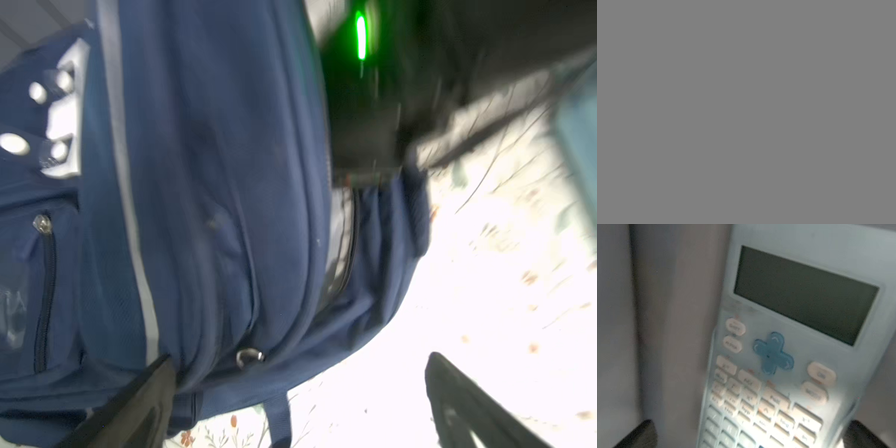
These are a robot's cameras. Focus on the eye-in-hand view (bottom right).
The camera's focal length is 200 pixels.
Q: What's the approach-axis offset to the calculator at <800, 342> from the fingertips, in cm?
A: 1.5 cm
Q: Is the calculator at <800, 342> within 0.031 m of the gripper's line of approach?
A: no
